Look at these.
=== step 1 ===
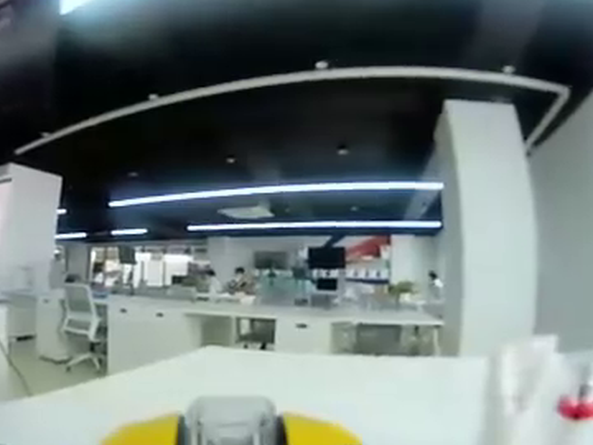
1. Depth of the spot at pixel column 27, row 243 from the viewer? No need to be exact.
3.5 meters
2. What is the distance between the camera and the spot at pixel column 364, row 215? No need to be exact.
5.2 meters
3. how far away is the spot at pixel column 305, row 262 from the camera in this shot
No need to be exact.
5.2 meters
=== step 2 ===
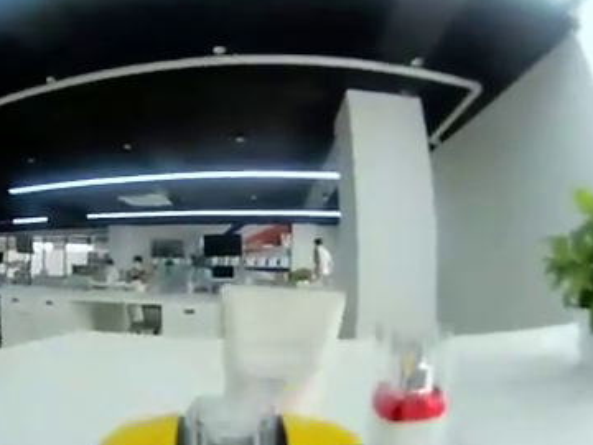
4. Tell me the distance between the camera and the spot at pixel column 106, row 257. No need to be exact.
4.1 meters
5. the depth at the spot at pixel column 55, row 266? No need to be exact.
3.9 meters
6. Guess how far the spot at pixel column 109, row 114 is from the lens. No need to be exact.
3.2 meters
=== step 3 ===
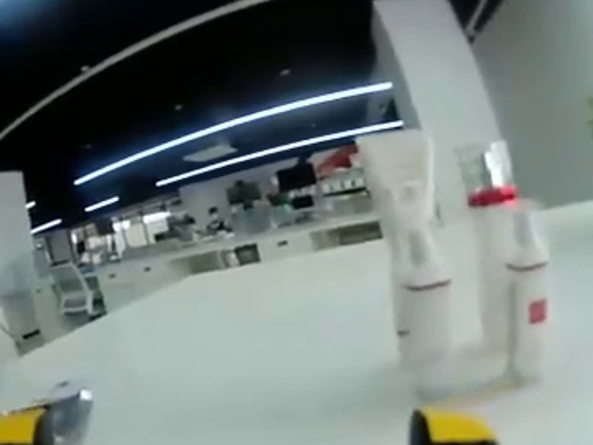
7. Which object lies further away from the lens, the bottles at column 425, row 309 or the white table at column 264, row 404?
the white table
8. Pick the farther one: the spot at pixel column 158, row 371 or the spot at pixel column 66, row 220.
the spot at pixel column 66, row 220
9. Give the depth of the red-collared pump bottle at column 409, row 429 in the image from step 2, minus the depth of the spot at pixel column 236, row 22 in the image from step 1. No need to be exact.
-2.0 meters
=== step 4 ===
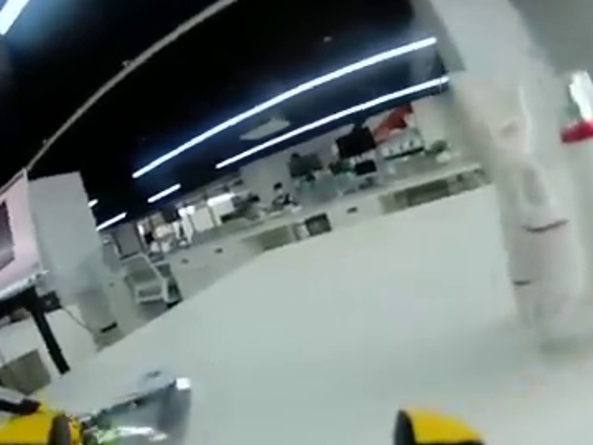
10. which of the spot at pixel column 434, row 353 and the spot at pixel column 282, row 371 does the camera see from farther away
the spot at pixel column 282, row 371
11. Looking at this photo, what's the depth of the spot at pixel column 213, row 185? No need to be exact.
4.9 meters
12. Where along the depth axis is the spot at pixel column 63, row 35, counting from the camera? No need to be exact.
2.0 meters
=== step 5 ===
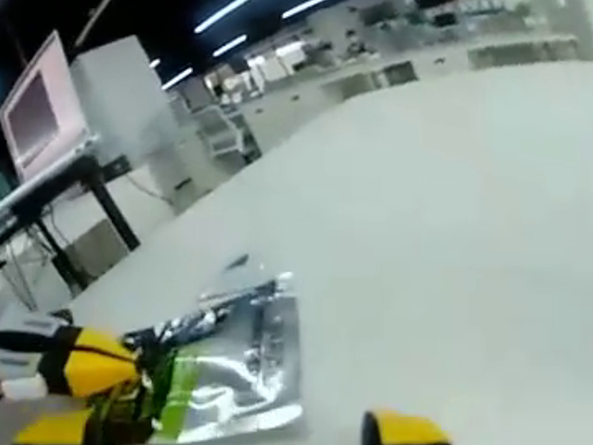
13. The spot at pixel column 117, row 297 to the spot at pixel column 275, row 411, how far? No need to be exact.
0.3 meters
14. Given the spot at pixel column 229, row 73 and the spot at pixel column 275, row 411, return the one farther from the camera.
the spot at pixel column 229, row 73
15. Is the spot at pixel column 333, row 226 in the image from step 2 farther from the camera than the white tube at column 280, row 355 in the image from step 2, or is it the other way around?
the spot at pixel column 333, row 226 in the image from step 2
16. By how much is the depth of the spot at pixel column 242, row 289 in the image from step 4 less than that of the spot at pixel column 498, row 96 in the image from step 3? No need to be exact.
2.5 meters
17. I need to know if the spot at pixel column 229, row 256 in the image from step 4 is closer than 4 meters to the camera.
yes
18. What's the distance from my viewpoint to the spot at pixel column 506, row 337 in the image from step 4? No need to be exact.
0.2 meters
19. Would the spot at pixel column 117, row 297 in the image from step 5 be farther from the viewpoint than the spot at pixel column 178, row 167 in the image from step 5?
no
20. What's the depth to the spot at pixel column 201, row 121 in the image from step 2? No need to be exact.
3.6 meters
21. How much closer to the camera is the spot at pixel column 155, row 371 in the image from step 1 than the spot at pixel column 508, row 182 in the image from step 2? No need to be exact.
1.8 meters
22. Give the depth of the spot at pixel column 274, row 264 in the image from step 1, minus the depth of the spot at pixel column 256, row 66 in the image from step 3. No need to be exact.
1.4 meters
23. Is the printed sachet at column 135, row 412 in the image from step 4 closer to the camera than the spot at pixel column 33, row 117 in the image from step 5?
yes
